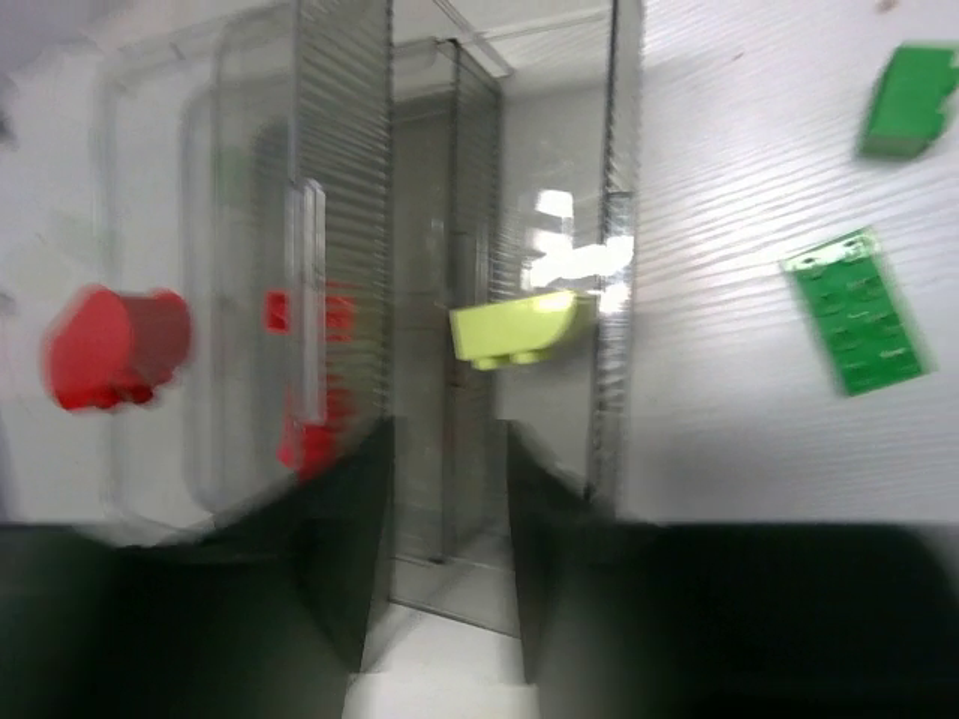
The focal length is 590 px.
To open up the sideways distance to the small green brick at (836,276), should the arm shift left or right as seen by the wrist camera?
left
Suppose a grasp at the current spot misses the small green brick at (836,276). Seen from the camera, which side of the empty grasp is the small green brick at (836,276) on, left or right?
right
